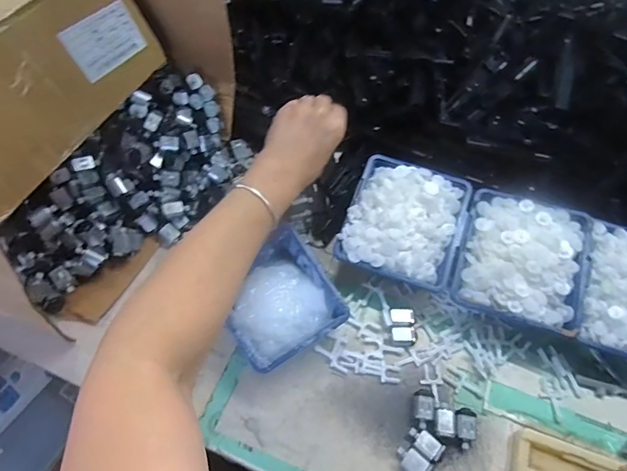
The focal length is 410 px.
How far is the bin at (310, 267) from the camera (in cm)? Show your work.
Edge pixels: (270, 235), (335, 329)
Physical size ≈ 11.8 cm
Size in pixels = √((335 − 270)² + (329 − 235)²) = 114 px
Distance from the camera = focal length × physical size / size in pixels = 410 × 11.8 / 114 = 42.4 cm
